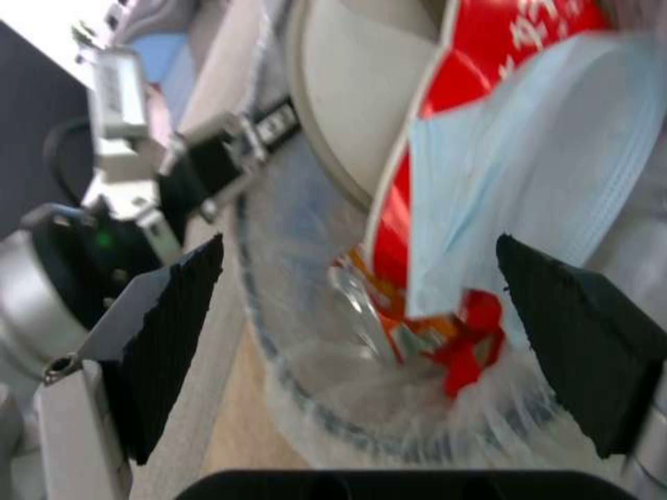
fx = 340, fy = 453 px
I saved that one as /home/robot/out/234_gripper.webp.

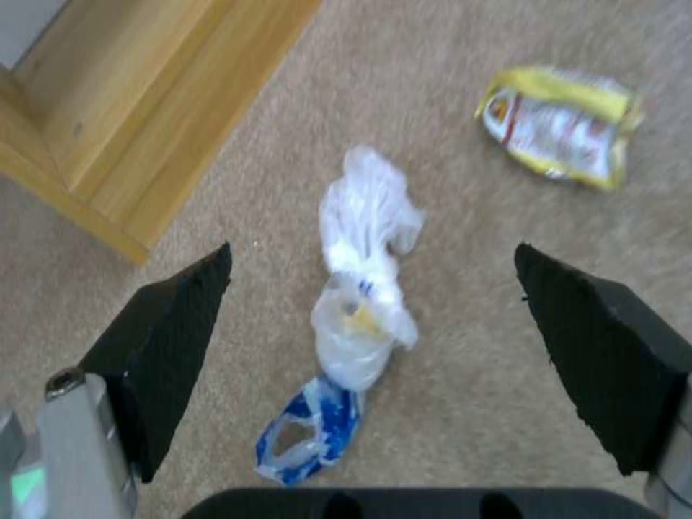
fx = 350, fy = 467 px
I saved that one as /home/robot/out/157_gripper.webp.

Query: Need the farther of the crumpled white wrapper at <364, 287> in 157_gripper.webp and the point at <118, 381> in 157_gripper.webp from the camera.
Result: The crumpled white wrapper at <364, 287> in 157_gripper.webp
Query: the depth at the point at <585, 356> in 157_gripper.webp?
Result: 8.9 centimeters
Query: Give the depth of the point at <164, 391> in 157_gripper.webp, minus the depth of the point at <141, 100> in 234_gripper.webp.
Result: -9.5 centimeters
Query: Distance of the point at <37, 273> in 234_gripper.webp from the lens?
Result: 16.3 centimeters
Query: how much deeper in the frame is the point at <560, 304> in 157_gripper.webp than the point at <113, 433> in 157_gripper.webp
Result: 2.8 centimeters
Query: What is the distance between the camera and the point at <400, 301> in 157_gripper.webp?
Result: 23.0 centimeters
